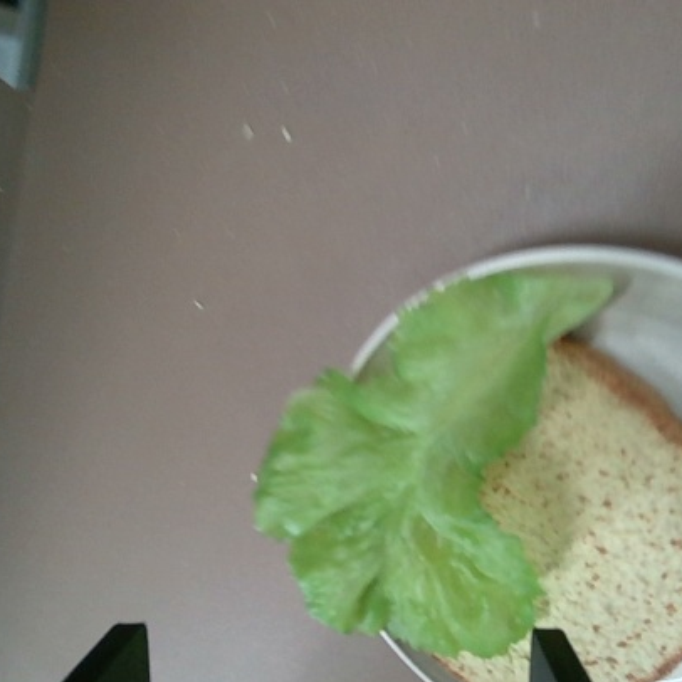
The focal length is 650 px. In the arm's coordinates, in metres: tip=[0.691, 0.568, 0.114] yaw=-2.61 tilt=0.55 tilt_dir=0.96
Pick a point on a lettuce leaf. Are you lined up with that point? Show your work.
Lettuce leaf: pixel (375, 461)
Spot straight below the gripper: (464, 510)
Error right in the picture ≈ -0.034 m
Error up in the picture ≈ 0.014 m
Picture right, in the arm's axes = (cos(yaw), sin(yaw)) = (cos(-2.61), sin(-2.61)) = (-0.862, -0.507)
Picture up, in the arm's axes = (-sin(yaw), cos(yaw)) = (0.507, -0.862)
Move = error right · picture right + error up · picture up = -0.034 · (-0.862, -0.507) + 0.014 · (0.507, -0.862) = (0.036, 0.005) m
Target = tip + move = (0.691, 0.568) + (0.036, 0.005) = (0.727, 0.573) m
Distance to move = √(0.036² + 0.005²) = 0.036 m
Lined up (within 0.02 m)? 0.036 ≥ 0.02, so no
